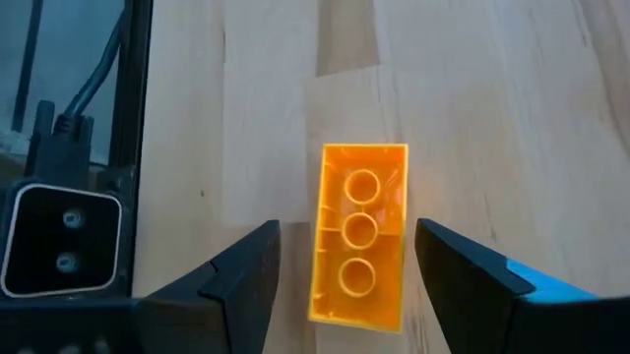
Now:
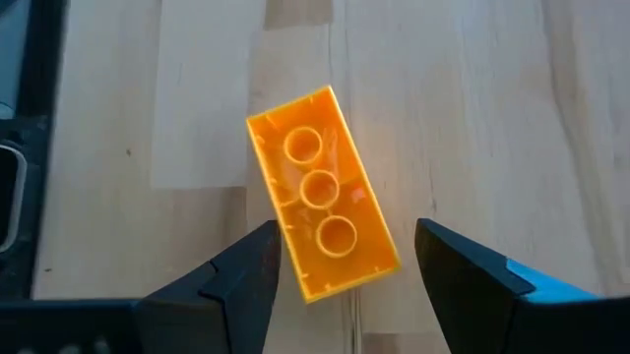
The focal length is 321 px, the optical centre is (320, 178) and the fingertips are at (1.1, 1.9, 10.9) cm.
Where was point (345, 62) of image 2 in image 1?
[394, 102]
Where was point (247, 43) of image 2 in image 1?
[301, 90]
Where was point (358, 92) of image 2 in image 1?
[409, 134]
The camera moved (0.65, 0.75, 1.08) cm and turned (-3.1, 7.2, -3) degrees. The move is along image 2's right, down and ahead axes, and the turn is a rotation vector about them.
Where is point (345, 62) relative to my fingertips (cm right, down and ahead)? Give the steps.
In image 1: (394, 102)
Lens distortion: small
Without the rotation = (394, 102) rotated by (3.1, -7.2, 3) degrees = (358, 88)
Shift in y = 88 - 62 = 26 px
Pixels from centre = 88 - 178 = -90 px
Depth = (focal length × move down - pixels from centre × move ahead) / shift = (321 × 0.75 - (-90) × 1.08) / 26 = (240.75 - (-97.2)) / 26 = 337.95 / 26 = 13.0 cm
Right of the camera = (x - centre x) × depth / focal length = (345 - 320) × 13.0 / 321 = 1.0 cm
Down from the camera = (y - centre y) × depth / focal length = (62 - 178) × 13.0 / 321 = -4.7 cm
From the fingertips = (right, down, depth) - fingertips = (1.0, -4.7, 13.0) - (1.1, 1.9, 10.9) = (-0.1, -6.6, 2.1) cm
If I closed now, would that point be between the fingertips? no
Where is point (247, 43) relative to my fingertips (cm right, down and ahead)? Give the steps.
In image 1: (301, 90)
Lens distortion: small
Without the rotation = (301, 90) rotated by (3.1, -7.2, 3) degrees = (265, 68)
Shift in y = 68 - 43 = 25 px
Pixels from centre = 68 - 178 = -110 px
Depth = (focal length × move down - pixels from centre × move ahead) / shift = (321 × 0.75 - (-110) × 1.08) / 25 = (240.75 - (-118.8)) / 25 = 359.55 / 25 = 14.4 cm
Right of the camera = (x - centre x) × depth / focal length = (247 - 320) × 14.4 / 321 = -3.3 cm
Down from the camera = (y - centre y) × depth / focal length = (43 - 178) × 14.4 / 321 = -6.1 cm
From the fingertips = (right, down, depth) - fingertips = (-3.3, -6.1, 14.4) - (1.1, 1.9, 10.9) = (-4.4, -8.0, 3.5) cm
If I closed now, would that point be between the fingertips? no
